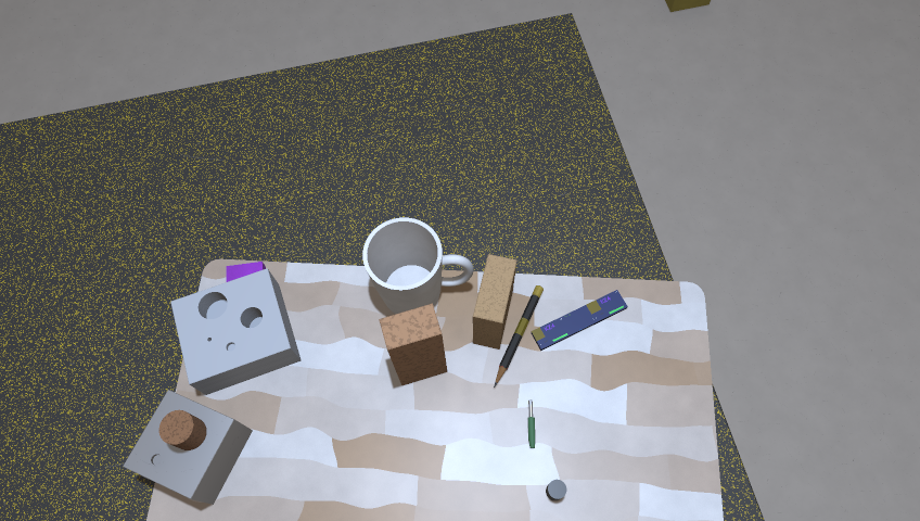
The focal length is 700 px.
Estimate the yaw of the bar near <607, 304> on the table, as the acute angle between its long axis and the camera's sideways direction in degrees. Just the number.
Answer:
26
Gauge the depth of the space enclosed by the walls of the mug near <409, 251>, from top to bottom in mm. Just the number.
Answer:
96
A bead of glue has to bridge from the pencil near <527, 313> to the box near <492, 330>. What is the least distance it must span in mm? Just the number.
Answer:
7
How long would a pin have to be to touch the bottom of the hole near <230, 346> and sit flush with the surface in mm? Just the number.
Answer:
6
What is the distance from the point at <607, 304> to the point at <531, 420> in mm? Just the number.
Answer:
151
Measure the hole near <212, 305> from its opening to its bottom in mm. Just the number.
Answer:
25
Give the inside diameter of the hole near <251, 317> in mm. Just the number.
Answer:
23
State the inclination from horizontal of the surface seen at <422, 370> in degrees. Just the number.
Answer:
90
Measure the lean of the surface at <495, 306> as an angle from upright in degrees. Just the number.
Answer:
90
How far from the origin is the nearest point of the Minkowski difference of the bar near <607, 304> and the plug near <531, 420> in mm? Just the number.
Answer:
54
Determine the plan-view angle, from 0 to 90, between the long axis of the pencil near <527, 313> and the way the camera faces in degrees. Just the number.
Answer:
28
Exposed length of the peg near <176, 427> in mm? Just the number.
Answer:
34
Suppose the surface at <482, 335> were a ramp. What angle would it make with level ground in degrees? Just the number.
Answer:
90
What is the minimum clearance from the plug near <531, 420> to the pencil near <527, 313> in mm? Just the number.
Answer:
36
